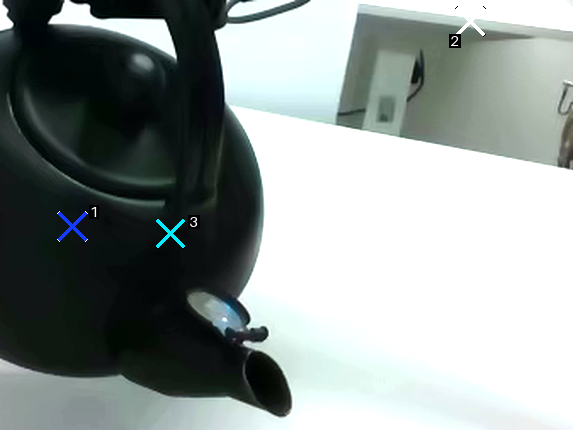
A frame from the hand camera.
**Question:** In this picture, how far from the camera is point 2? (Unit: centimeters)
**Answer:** Around 173.0 cm

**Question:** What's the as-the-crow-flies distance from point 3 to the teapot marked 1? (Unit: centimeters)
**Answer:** Around 3.0 cm

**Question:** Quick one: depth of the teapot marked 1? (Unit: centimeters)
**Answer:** Around 31.0 cm

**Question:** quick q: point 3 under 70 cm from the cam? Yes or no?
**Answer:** Yes

